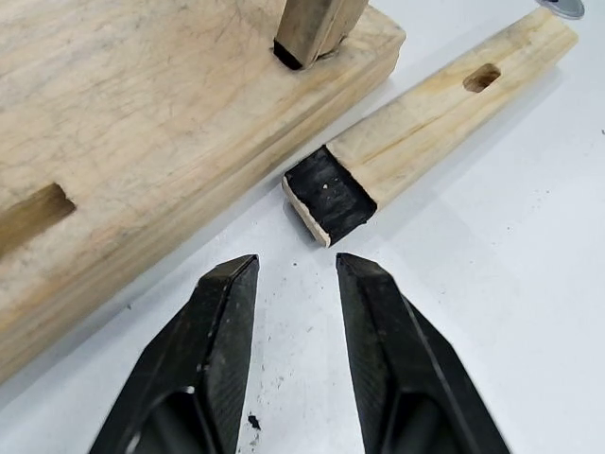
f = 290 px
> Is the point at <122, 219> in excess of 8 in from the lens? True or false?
False
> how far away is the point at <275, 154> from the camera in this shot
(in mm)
128 mm
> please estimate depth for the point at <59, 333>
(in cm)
10.2 cm
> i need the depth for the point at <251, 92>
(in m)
0.118 m
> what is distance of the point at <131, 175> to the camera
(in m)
0.099 m
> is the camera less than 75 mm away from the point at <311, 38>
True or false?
False
